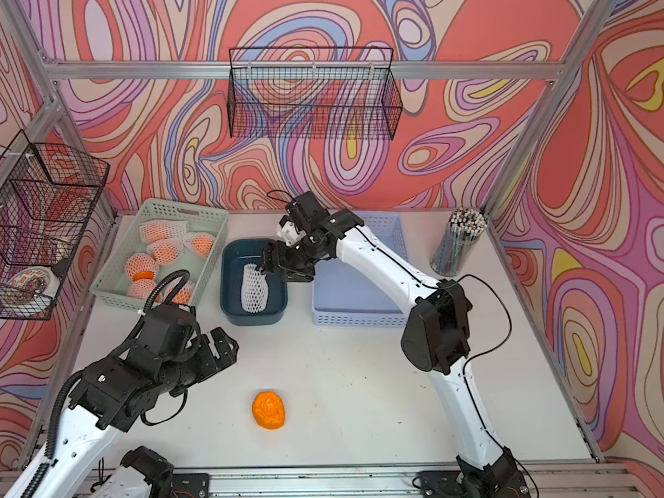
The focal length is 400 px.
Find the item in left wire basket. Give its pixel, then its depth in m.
(33, 287), 0.715 m
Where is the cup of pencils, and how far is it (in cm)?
(465, 226), 94.1 cm
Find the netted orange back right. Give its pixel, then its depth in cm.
(201, 243), 107.1 cm
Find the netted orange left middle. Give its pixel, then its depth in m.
(139, 262), 1.010 m
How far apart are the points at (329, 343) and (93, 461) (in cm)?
61.4
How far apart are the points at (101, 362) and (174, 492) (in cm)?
39.6
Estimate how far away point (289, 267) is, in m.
0.83
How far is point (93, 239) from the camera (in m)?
1.18
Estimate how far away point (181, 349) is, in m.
0.56
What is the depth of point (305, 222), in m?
0.76
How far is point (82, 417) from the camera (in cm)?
45.9
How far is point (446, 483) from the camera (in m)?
0.75
